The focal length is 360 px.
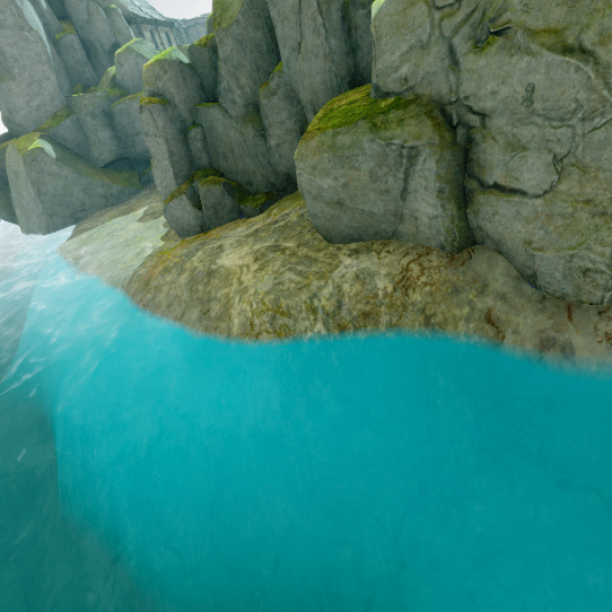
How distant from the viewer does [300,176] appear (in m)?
7.75

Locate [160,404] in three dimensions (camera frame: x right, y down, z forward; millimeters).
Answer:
(-3672, 2472, 9327)

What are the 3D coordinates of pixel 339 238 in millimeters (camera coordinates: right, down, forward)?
(787, -1608, 8451)

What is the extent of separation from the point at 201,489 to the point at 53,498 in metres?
8.96

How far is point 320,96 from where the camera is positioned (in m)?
9.06

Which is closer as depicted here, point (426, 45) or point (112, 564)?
point (426, 45)

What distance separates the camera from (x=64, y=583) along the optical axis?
11.0m

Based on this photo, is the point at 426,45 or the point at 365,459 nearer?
the point at 426,45

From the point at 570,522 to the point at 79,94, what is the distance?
1288 inches

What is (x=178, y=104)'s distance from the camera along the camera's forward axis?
12.1m

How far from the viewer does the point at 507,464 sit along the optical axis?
6107mm

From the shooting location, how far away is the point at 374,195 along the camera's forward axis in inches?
291

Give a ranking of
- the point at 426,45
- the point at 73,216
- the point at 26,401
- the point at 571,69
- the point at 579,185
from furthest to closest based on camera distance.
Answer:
1. the point at 73,216
2. the point at 26,401
3. the point at 426,45
4. the point at 579,185
5. the point at 571,69

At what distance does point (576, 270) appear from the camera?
203 inches

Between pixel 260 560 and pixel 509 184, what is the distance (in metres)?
8.50

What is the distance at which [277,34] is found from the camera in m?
9.25

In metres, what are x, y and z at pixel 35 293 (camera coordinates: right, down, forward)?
(-13.25, -0.69, 17.82)

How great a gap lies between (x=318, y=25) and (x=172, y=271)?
7.70 m

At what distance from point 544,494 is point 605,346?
2.45 meters

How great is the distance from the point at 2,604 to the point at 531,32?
18.6m

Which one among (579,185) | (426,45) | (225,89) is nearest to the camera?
(579,185)

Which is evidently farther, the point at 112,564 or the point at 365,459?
the point at 112,564

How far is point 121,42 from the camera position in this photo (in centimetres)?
2758
